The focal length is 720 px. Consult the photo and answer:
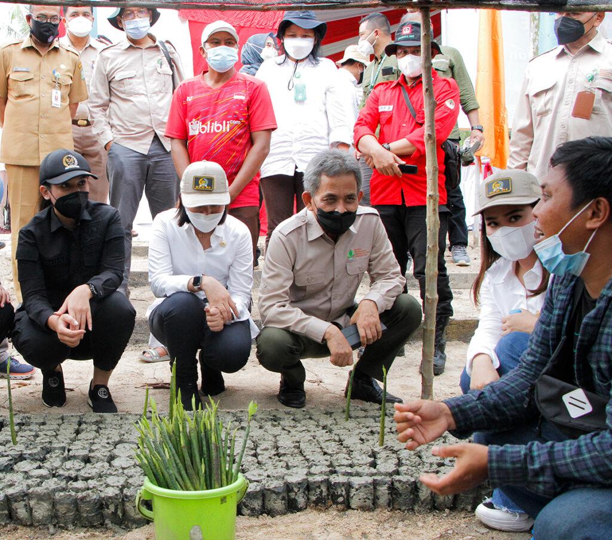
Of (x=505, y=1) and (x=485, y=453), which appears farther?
(x=505, y=1)

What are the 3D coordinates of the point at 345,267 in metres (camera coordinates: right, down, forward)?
(0.21, -0.01, 3.87)

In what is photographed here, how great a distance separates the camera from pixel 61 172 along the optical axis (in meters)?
3.68

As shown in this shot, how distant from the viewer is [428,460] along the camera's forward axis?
298 centimetres

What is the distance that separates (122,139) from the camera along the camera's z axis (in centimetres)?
512

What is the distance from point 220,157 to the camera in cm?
466

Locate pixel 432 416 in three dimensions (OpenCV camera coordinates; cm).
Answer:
(38, 44, 215)

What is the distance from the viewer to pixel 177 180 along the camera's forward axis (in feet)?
18.0

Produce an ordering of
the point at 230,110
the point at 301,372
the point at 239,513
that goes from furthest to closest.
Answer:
the point at 230,110, the point at 301,372, the point at 239,513

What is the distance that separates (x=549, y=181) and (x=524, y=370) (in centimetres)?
60

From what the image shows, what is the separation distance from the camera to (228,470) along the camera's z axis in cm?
224

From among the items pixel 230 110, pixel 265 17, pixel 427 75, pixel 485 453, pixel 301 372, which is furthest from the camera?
pixel 265 17

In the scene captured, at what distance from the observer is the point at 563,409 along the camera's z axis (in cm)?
201

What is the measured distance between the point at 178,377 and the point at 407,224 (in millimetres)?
1730

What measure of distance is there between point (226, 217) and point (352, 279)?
787 millimetres

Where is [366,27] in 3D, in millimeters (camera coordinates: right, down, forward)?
(533, -2147, 6352)

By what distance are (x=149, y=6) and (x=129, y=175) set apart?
8.29ft

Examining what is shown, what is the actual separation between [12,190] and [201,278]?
2.09 meters

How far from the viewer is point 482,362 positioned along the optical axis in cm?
283

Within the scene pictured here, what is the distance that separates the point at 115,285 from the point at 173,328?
0.40 meters

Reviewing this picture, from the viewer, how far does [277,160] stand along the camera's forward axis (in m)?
5.08

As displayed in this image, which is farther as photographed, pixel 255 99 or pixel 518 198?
pixel 255 99
